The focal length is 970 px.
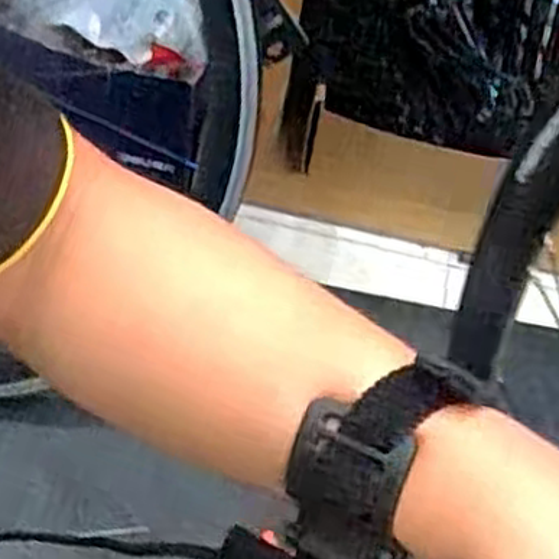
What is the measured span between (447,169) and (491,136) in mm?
54

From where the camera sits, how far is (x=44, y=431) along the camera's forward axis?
0.896m

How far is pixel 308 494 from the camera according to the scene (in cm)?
30.4

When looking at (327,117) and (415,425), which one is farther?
(327,117)

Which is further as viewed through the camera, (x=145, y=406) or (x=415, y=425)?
(x=145, y=406)

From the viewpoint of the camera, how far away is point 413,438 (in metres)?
0.285

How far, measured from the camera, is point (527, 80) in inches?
33.88

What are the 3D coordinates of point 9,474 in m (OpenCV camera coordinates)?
(-0.247, 0.177, 0.883)

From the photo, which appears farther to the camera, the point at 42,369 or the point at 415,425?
the point at 42,369

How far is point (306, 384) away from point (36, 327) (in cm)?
11.0

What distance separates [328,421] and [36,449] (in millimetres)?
653

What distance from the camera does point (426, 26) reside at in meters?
0.869

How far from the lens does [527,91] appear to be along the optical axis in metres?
0.859

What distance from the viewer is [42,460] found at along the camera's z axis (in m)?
0.891

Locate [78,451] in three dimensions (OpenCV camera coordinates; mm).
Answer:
(-185, 157, 894)

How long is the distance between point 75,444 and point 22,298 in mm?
572

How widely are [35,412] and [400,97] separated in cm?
44.5

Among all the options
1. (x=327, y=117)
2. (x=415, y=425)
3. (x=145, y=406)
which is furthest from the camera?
(x=327, y=117)

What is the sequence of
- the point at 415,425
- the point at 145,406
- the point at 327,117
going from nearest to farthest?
the point at 415,425 → the point at 145,406 → the point at 327,117

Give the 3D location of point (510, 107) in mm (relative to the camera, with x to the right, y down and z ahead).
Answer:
(206, -154, 866)

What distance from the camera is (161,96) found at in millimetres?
776

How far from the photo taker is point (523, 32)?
2.856ft

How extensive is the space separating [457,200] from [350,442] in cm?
69.3
